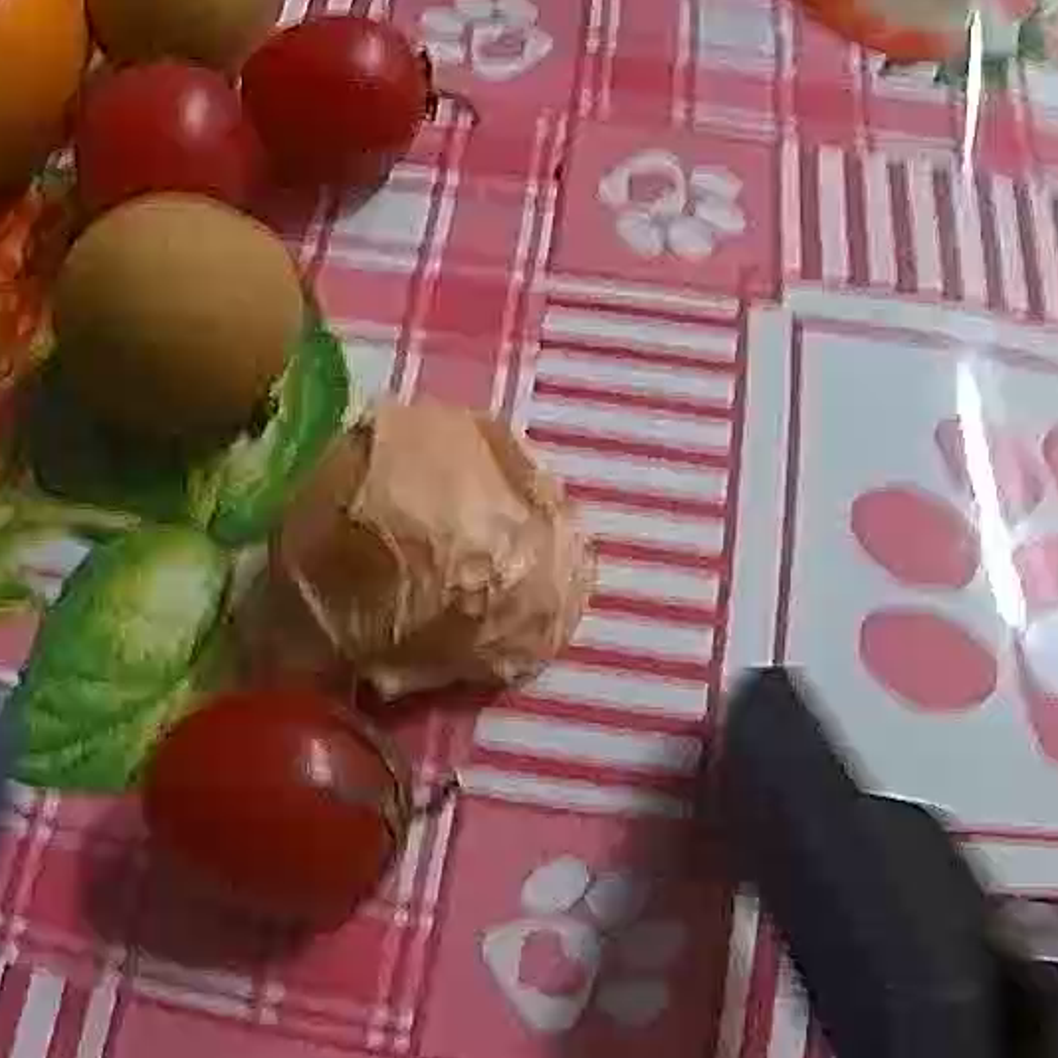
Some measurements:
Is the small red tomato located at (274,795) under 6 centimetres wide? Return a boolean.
True

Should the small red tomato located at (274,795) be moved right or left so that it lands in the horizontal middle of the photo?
Right.

